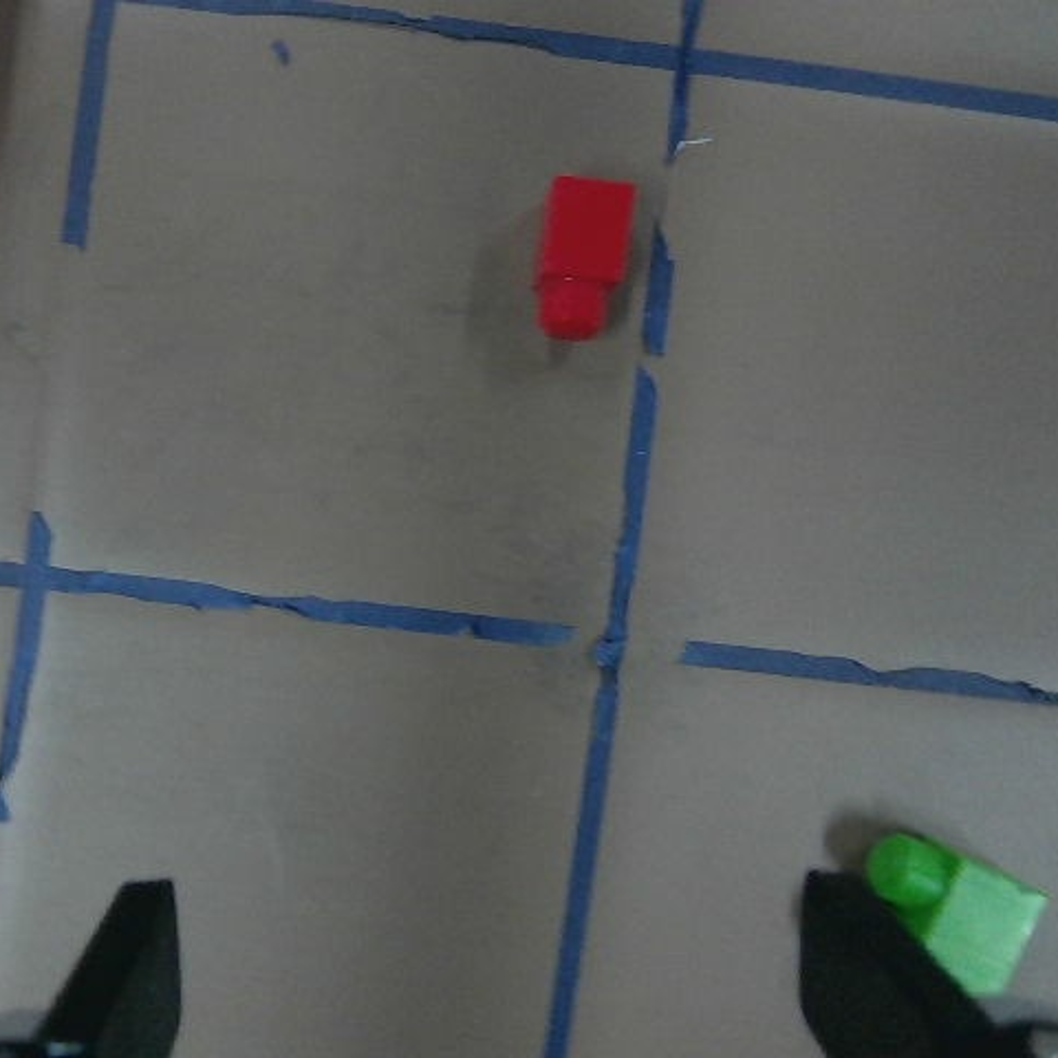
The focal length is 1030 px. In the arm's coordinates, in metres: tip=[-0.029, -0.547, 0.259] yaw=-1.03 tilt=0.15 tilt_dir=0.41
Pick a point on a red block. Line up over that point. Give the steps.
Red block: at (587, 210)
Where the gripper would land: (427, 696)
Gap right in the picture: about 0.063 m
Gap up in the picture: about 0.186 m
Picture right, in the arm's axes = (cos(yaw), sin(yaw)) = (cos(-1.03), sin(-1.03)) = (0.515, -0.857)
Picture up, in the arm's axes = (-sin(yaw), cos(yaw)) = (0.857, 0.515)
Move = gap right * picture right + gap up * picture up = 0.063 * (0.515, -0.857) + 0.186 * (0.857, 0.515) = (0.192, 0.042) m
New position = tip + move = (-0.029, -0.547) + (0.192, 0.042) = (0.163, -0.505) m
Length of the move = sqrt(0.192^2 + 0.042^2) = 0.197 m
Lined up to begin with (within 0.02 m)? 0.197 >= 0.02, so no
